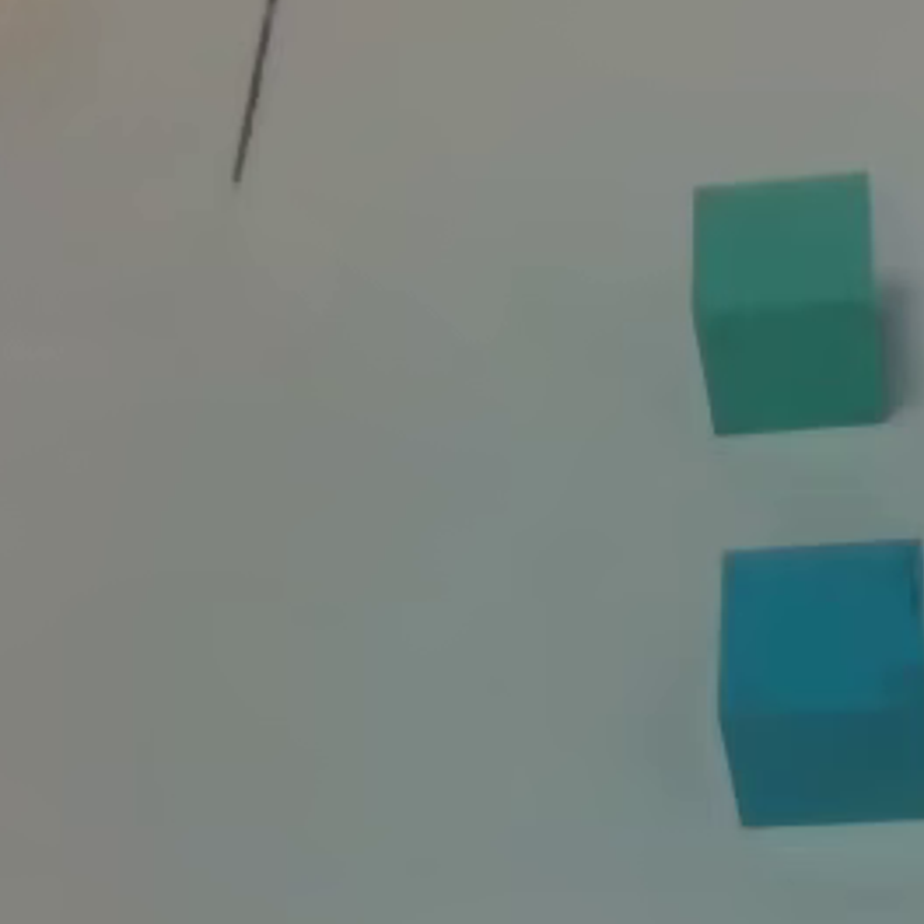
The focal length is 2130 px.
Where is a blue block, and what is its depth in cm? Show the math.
Pixel: (824, 628)
Edges: (816, 549), (835, 821)
Size in pixels = √((835 - 816)² + (821 - 549)²) = 273 px
True size ≈ 5.1 cm
Distance = focal length × true size / size in pixels = 2130 × 5.1 / 273 = 39.8 cm
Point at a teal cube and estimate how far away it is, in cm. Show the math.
Pixel: (785, 299)
Edges: (778, 183), (797, 428)
Size in pixels = √((797 - 778)² + (428 - 183)²) = 246 px
True size ≈ 5.1 cm
Distance = focal length × true size / size in pixels = 2130 × 5.1 / 246 = 44.2 cm
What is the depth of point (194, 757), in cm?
42.0
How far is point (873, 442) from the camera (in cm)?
46.5
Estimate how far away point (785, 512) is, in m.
0.455
